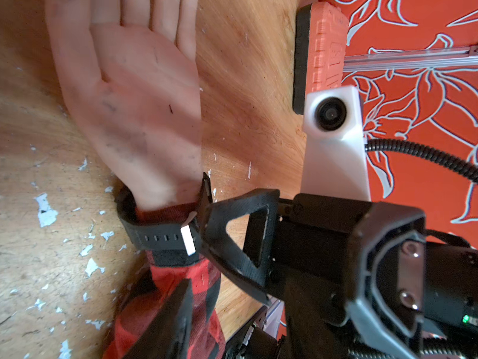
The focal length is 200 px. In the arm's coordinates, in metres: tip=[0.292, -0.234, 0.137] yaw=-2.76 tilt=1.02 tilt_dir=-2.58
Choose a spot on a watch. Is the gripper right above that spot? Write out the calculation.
Watch: pixel (160, 239)
Going straight down, the gripper lands at: (140, 236)
Error right in the picture ~ 0.006 m
Error up in the picture ~ -0.003 m
Picture right, in the arm's axes = (cos(yaw), sin(yaw)) = (cos(-2.76), sin(-2.76)) = (-0.928, -0.372)
Picture up, in the arm's axes = (-sin(yaw), cos(yaw)) = (0.372, -0.928)
Move = error right * picture right + error up * picture up = 0.006 * (-0.928, -0.372) + (-0.003) * (0.372, -0.928) = (-0.007, 0.001) m
New position = tip + move = (0.292, -0.234) + (-0.007, 0.001) = (0.285, -0.233) m
Distance to move = sqrt((-0.007)**2 + 0.001**2) = 0.007 m
Lined up (within 0.02 m)? 0.007 < 0.02, so yes
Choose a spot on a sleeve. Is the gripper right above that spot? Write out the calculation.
Sleeve: pixel (163, 276)
Going straight down, the gripper lands at: (140, 236)
Error right in the picture ~ 0.010 m
Error up in the picture ~ -0.039 m
Picture right, in the arm's axes = (cos(yaw), sin(yaw)) = (cos(-2.76), sin(-2.76)) = (-0.928, -0.372)
Picture up, in the arm's axes = (-sin(yaw), cos(yaw)) = (0.372, -0.928)
Move = error right * picture right + error up * picture up = 0.010 * (-0.928, -0.372) + (-0.039) * (0.372, -0.928) = (-0.024, 0.032) m
New position = tip + move = (0.292, -0.234) + (-0.024, 0.032) = (0.268, -0.202) m
Distance to move = sqrt((-0.024)**2 + 0.032**2) = 0.040 m
Lined up (within 0.02 m)? 0.040 >= 0.02, so no
